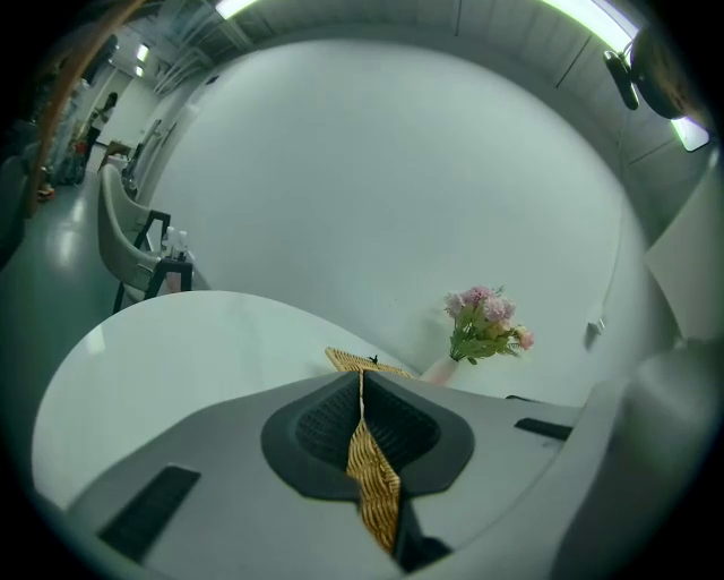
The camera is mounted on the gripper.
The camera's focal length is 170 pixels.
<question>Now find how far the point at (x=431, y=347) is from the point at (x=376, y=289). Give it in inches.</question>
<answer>10.0 in</answer>
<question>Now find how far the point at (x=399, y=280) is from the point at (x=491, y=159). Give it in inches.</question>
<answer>21.9 in</answer>
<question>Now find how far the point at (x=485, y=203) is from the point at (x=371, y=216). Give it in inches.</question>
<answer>14.9 in</answer>
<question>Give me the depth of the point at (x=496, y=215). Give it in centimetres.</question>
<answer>44.3 cm</answer>
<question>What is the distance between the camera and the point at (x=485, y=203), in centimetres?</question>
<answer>44.7 cm</answer>
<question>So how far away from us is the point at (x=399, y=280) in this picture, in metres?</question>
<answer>0.514 m</answer>
